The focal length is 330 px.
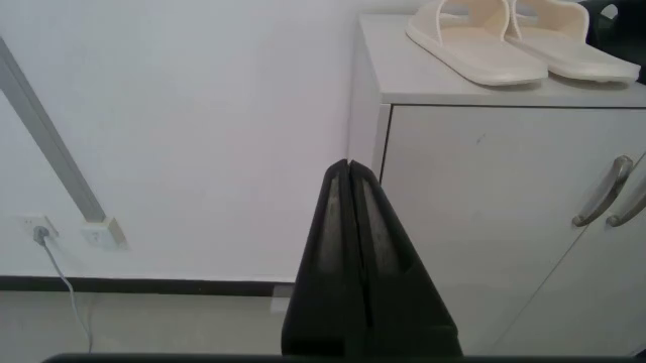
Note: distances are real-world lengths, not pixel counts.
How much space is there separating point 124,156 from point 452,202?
1.895ft

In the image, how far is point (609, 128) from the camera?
278 millimetres

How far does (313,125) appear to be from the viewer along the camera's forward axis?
56.7cm

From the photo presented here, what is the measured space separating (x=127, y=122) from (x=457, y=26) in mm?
533

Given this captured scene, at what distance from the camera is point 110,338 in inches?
31.43

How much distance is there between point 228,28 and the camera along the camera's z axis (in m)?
0.48

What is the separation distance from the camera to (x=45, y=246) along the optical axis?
0.76 meters

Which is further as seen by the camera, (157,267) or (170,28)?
(157,267)

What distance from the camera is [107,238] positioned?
2.348 ft

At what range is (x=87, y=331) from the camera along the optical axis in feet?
2.65

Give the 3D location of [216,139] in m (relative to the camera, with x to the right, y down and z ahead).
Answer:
(-0.187, -0.084, 0.587)

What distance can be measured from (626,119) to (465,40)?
0.15 metres

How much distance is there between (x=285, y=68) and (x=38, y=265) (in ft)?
2.66

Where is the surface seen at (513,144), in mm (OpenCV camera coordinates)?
(169, -37, 285)

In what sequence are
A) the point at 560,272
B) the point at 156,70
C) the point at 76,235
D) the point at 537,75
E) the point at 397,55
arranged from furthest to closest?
the point at 76,235, the point at 156,70, the point at 560,272, the point at 397,55, the point at 537,75

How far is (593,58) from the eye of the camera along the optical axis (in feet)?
0.89

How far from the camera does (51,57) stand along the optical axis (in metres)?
0.50

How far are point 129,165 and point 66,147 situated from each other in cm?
11.1

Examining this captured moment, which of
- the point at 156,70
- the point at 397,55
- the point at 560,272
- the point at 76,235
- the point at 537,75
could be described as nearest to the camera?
the point at 537,75

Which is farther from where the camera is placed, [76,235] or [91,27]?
[76,235]

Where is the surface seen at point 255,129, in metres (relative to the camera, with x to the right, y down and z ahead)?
(-0.114, -0.100, 0.573)

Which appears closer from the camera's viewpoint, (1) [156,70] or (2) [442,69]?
(2) [442,69]

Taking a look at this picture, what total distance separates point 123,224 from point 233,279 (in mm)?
291
